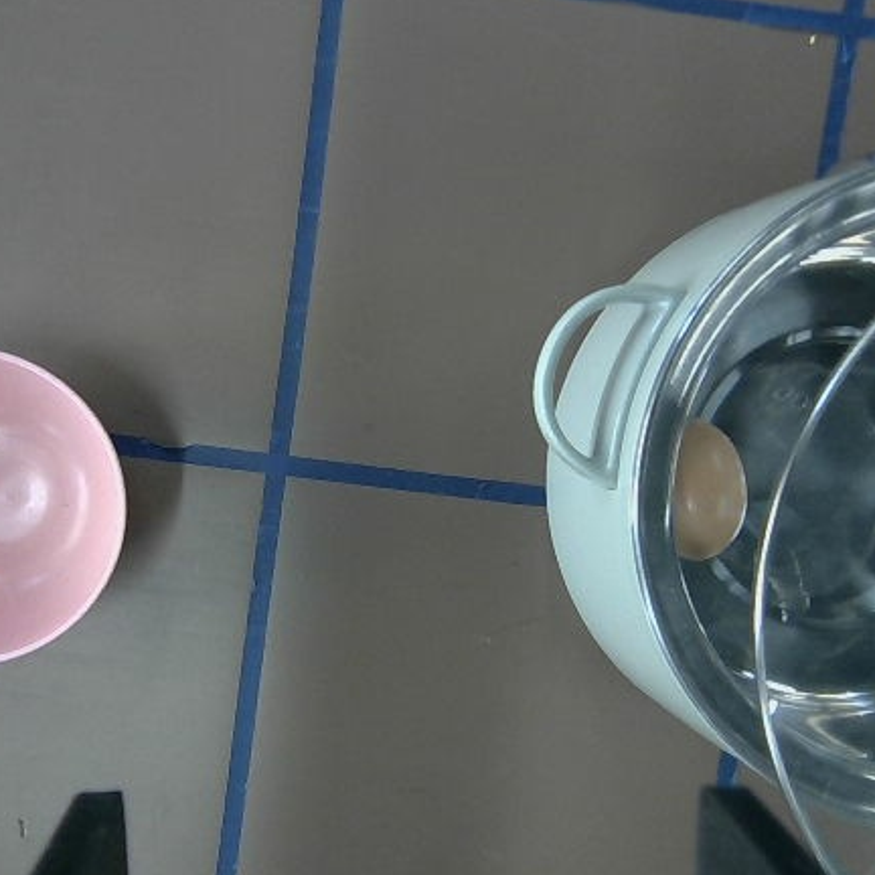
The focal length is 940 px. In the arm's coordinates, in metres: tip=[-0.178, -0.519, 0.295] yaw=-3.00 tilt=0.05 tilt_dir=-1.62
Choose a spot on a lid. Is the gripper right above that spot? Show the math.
Lid: pixel (865, 553)
Where the gripper would land: (354, 556)
Error right in the picture ≈ 0.228 m
Error up in the picture ≈ 0.003 m
Picture right, in the arm's axes = (cos(yaw), sin(yaw)) = (cos(-3.00), sin(-3.00)) = (-0.990, -0.141)
Picture up, in the arm's axes = (-sin(yaw), cos(yaw)) = (0.141, -0.990)
Move = error right · picture right + error up · picture up = 0.228 · (-0.990, -0.141) + 0.003 · (0.141, -0.990) = (-0.225, -0.035) m
Target = tip + move = (-0.178, -0.519) + (-0.225, -0.035) = (-0.403, -0.554) m
Distance to move = √((-0.225)² + (-0.035)²) = 0.228 m
Lined up (within 0.02 m)? 0.228 ≥ 0.02, so no
